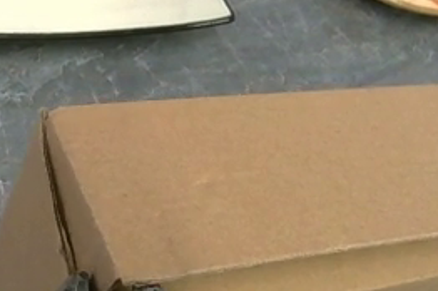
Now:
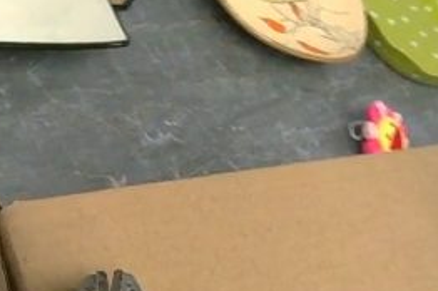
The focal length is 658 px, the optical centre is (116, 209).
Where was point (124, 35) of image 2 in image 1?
[228, 11]
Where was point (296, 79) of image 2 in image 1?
[428, 38]
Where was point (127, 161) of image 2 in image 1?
hidden
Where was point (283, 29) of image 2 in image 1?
out of view
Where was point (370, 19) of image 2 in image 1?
out of view
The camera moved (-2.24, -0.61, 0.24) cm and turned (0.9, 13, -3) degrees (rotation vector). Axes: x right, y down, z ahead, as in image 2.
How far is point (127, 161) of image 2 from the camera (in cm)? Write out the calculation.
Match in image 1: hidden, so can't triangulate
Depth ≈ 42.3 cm
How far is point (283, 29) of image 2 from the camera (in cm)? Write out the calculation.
Match in image 1: out of view, so can't triangulate
Depth ≈ 55.9 cm
